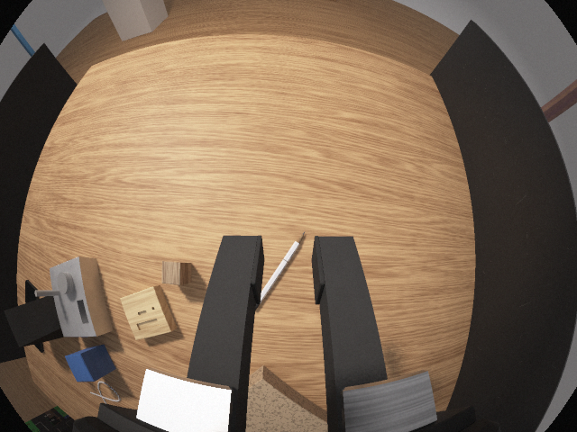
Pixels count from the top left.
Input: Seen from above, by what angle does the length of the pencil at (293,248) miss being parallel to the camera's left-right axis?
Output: 57°
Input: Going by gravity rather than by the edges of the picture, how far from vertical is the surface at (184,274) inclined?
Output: 1°
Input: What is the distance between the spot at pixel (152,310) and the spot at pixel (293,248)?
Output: 19 cm
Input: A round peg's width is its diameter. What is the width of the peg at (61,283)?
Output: 3 cm
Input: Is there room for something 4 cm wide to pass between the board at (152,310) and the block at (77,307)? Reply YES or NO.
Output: YES
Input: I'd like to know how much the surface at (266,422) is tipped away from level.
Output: 0°
